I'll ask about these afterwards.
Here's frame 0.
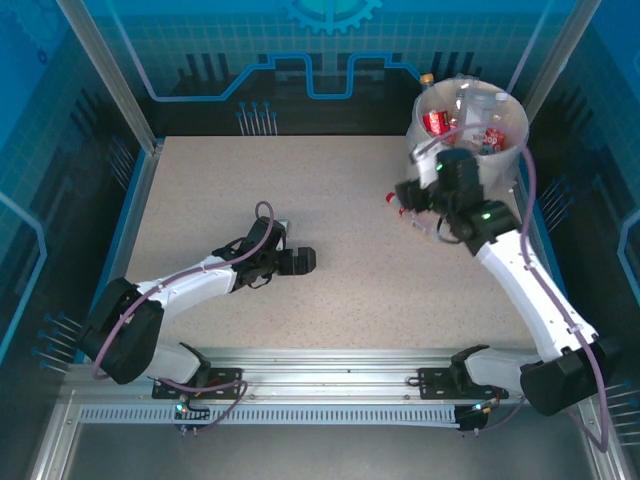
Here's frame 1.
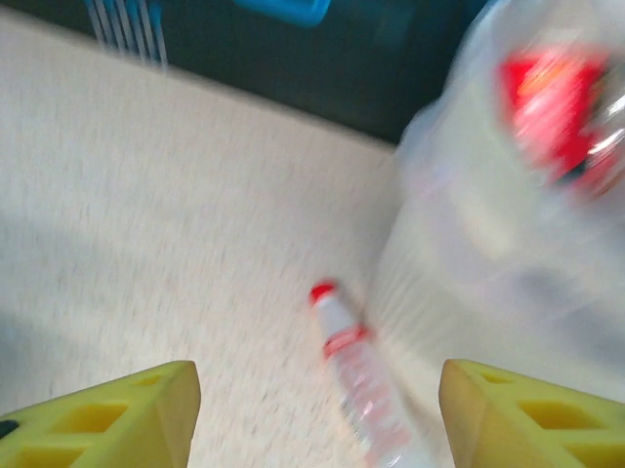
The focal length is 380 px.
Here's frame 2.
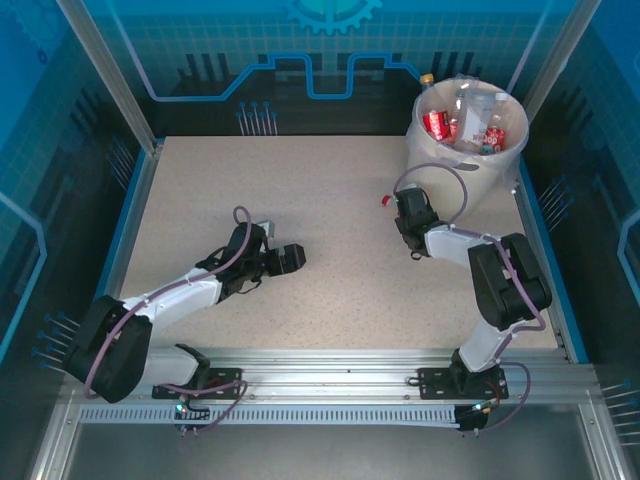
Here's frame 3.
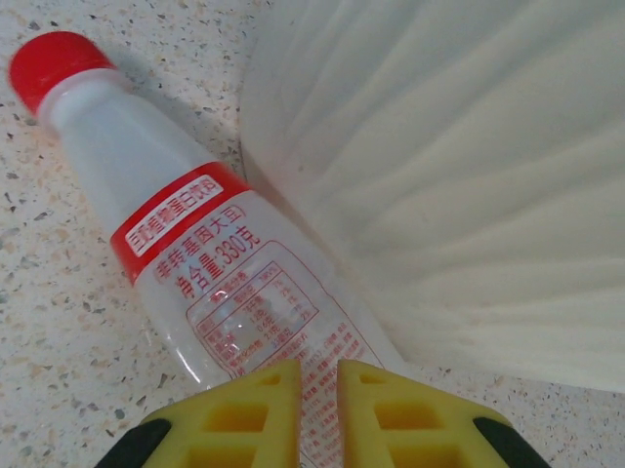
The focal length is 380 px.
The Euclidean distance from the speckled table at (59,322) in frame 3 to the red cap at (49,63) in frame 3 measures 8 cm.
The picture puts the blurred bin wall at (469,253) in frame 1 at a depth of 19 cm.
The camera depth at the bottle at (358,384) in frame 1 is 35 cm.
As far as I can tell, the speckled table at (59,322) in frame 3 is 12 cm from the camera.
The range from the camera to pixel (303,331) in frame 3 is 10 cm.
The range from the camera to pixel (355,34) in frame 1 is 46 cm.
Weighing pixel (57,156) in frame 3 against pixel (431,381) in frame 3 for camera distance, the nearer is pixel (57,156) in frame 3.
